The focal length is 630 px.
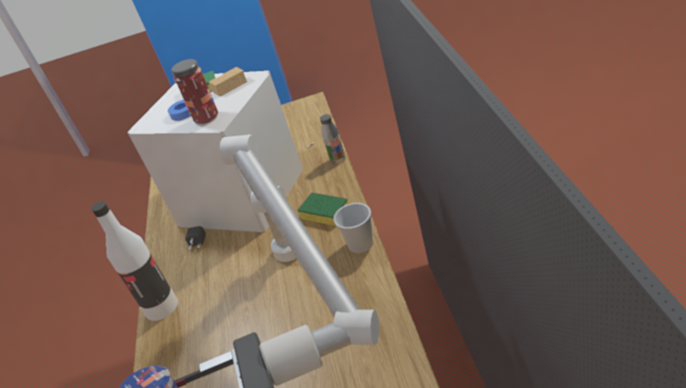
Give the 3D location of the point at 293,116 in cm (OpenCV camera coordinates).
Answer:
(-15.4, -23.9, 193.8)

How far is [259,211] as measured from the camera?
134.6cm

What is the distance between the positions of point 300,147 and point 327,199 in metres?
0.316

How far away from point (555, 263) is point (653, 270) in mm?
1562

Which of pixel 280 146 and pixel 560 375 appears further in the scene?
pixel 280 146

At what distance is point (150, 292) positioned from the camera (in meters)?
1.331

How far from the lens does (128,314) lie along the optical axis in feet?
9.080

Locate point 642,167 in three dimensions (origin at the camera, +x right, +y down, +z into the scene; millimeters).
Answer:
(1286, -114, 2707)

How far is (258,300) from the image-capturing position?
135.0 centimetres

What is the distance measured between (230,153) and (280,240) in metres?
0.270

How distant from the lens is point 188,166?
57.52 inches

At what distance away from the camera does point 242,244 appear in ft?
4.960

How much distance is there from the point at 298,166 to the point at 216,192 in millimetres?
267

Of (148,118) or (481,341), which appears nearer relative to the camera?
(148,118)

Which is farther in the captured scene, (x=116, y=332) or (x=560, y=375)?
(x=116, y=332)

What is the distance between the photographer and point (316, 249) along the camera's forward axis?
1.060 meters

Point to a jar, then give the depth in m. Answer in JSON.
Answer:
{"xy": [194, 91], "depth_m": 1.347}

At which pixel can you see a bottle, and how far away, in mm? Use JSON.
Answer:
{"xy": [136, 266], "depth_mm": 1285}

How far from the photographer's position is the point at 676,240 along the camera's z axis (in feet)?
7.722
